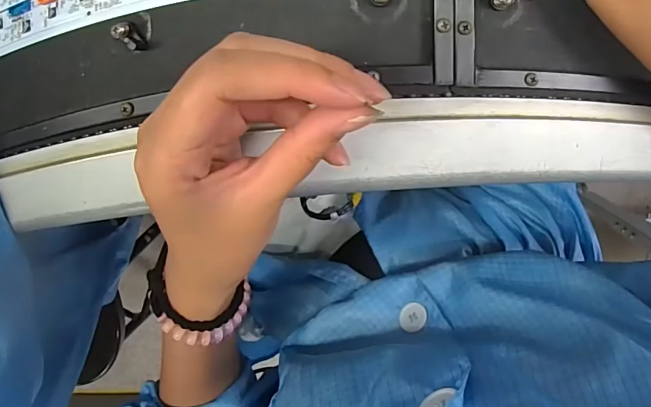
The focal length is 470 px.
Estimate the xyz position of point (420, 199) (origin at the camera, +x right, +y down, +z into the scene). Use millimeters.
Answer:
(82, -3, 403)

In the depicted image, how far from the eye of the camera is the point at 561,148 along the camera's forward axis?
0.736 ft

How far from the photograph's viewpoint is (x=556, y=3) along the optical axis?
211 mm

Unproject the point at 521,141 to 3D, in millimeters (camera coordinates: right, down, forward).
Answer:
(98, -34, 225)

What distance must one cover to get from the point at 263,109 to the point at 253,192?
0.129 feet

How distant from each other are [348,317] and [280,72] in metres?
0.221

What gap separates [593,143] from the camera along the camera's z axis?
22.3 centimetres

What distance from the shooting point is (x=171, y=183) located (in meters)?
0.155

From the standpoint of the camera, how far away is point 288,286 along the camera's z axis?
1.420 feet

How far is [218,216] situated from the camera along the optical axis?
6.91 inches

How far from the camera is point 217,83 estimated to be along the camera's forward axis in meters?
0.137

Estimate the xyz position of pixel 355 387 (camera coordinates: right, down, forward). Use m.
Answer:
(0.014, 0.098, 0.239)

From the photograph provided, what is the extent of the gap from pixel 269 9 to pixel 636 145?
0.212 meters

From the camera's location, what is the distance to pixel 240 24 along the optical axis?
0.727 feet

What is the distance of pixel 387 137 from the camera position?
0.766 ft
